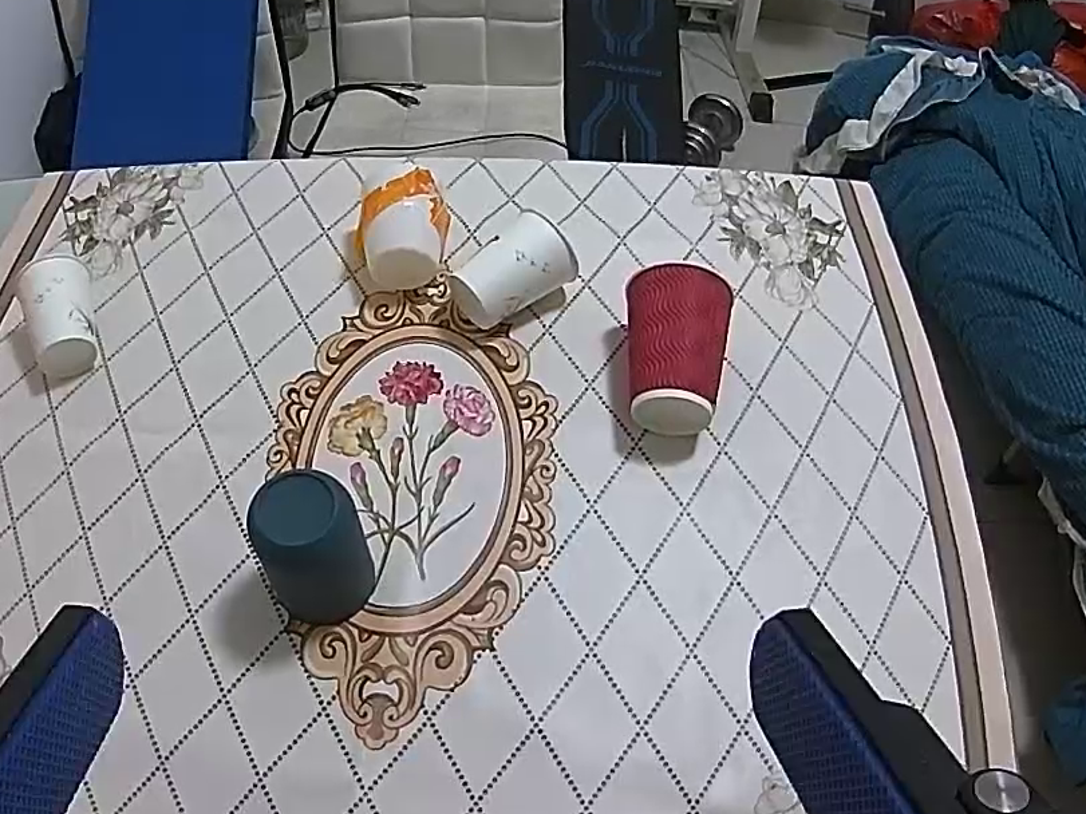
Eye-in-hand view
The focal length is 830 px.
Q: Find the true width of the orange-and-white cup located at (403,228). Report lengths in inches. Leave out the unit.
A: 3.1
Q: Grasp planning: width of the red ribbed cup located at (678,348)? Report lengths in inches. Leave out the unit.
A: 3.1
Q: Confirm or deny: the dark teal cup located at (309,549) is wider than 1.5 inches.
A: yes
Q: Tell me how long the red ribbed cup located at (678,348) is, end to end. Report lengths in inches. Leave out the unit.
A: 5.1
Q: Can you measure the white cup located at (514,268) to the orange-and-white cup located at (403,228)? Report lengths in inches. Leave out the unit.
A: 3.8
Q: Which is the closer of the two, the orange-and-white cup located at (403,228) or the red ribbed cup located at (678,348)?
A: red ribbed cup
